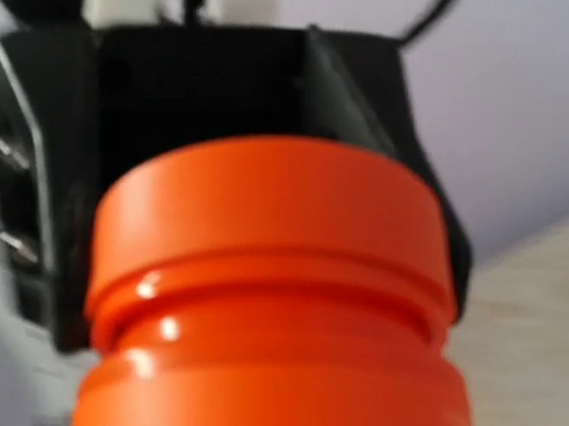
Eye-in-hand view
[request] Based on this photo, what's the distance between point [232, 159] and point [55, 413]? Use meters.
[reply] A straight line from point [232, 159] to point [55, 413] would be 0.48 meters long.
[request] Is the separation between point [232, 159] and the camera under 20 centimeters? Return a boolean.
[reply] true
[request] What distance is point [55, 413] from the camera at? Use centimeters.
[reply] Point [55, 413] lies at roughly 50 centimeters from the camera.
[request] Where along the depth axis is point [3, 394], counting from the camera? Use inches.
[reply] Point [3, 394] has a depth from the camera of 30 inches.
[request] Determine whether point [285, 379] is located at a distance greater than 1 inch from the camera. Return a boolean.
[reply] true
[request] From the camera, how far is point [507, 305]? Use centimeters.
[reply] Seen from the camera, point [507, 305] lies at a depth of 66 centimeters.
